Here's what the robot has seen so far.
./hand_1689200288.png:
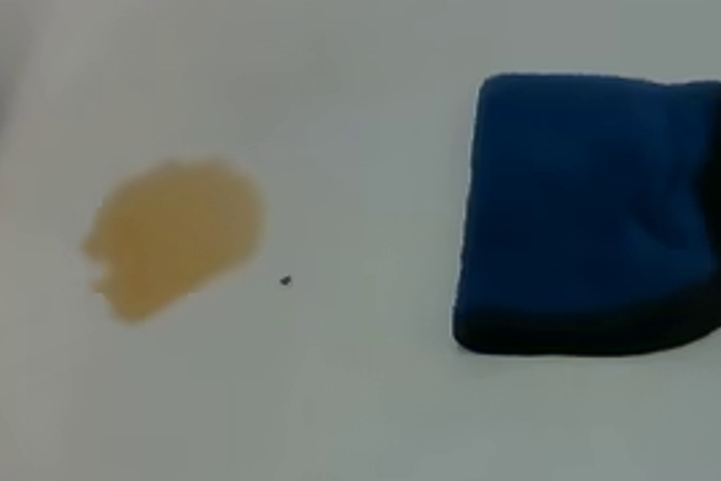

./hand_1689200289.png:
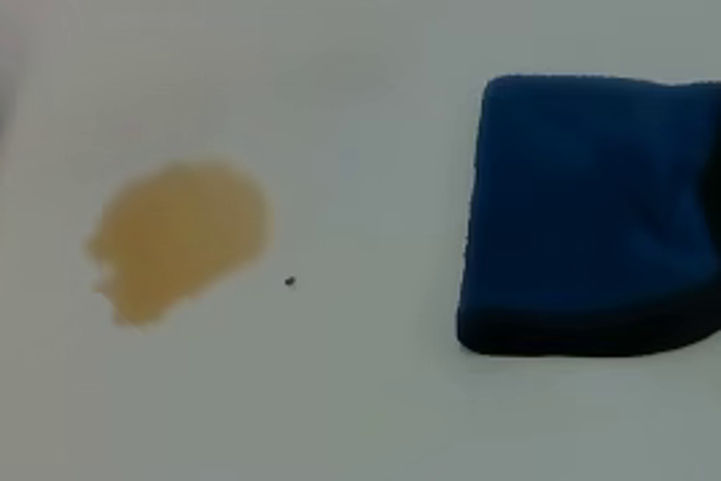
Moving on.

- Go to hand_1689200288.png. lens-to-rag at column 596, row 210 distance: 60 cm
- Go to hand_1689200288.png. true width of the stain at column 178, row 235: 7 cm
